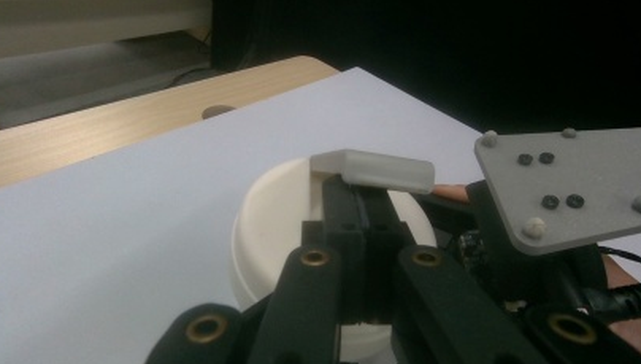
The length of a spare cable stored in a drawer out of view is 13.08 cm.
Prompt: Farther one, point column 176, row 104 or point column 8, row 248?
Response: point column 176, row 104

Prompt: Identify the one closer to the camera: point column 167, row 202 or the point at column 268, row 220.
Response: point at column 268, row 220

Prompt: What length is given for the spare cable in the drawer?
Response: 13.08 cm

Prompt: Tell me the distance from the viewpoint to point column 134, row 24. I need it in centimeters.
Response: 138.8

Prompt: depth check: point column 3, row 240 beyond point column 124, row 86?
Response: No.

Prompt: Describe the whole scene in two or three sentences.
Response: A dark gripper with brass-coloured fittings reaches over a round, off-white object resting on a white sheet. The sheet lies on a light wooden table, and the background beyond it is mostly black. To the right there is a grey plate with small knobs and dark screws, with part of a hand or arm behind it.

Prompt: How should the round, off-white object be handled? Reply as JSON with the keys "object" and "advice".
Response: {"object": "round off-white object", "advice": "Close the gripper gently on the raised part at the top, check that the hold is steady, then lift slowly and keep it level."}

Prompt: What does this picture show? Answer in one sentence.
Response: It shows a dark gripper positioned over a round, pale object on a white surface.

